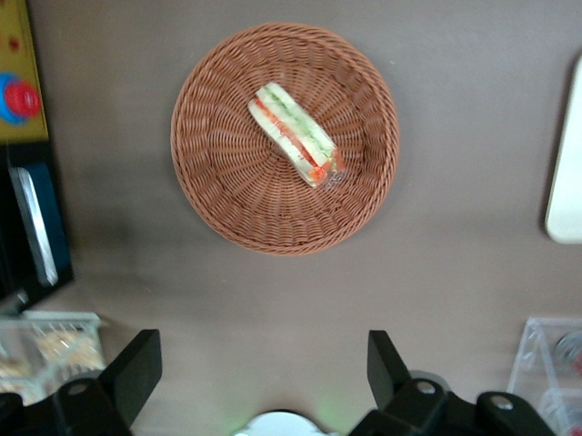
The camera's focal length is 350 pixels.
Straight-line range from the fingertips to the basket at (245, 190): 37.0 cm.
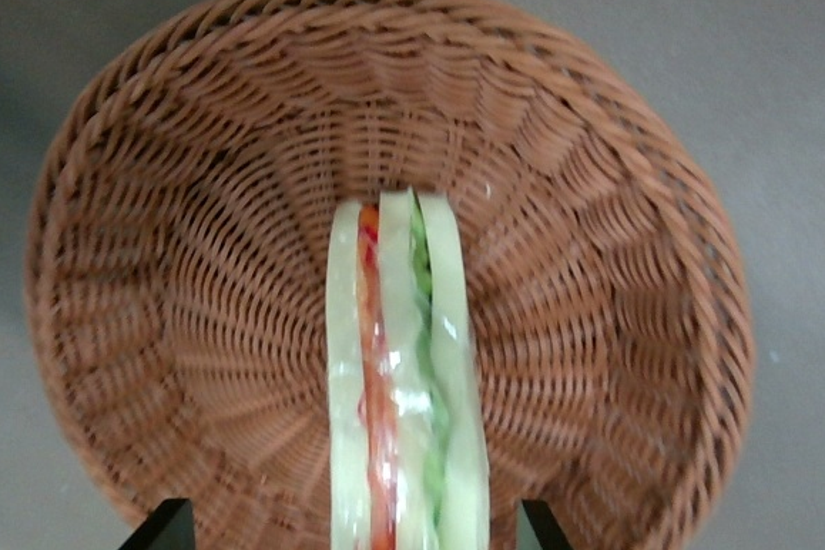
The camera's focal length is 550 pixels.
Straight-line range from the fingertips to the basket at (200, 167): 16.2 cm.
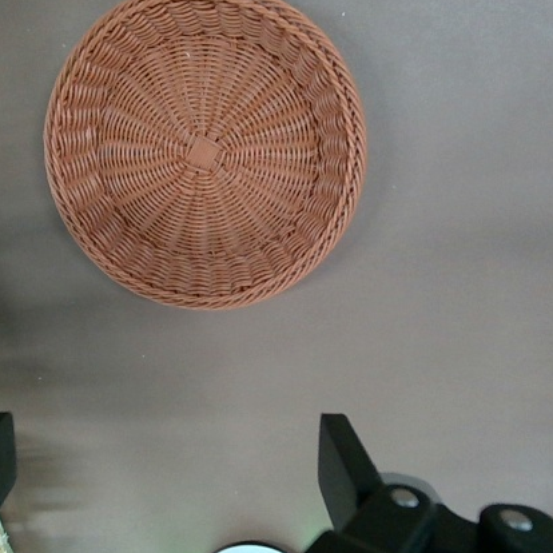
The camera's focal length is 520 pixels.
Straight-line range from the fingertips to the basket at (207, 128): 37.6 cm.
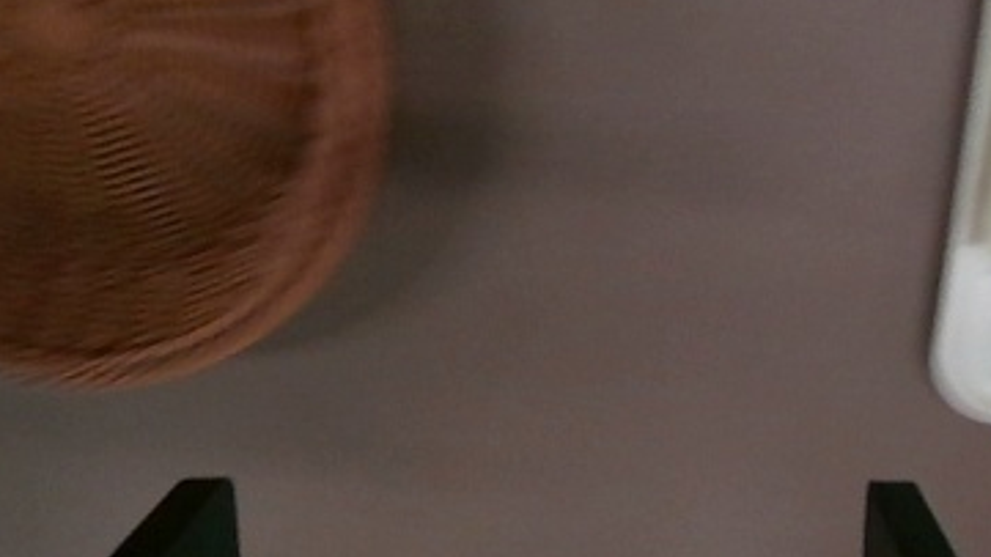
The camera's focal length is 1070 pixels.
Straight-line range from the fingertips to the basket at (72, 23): 36.5 cm.
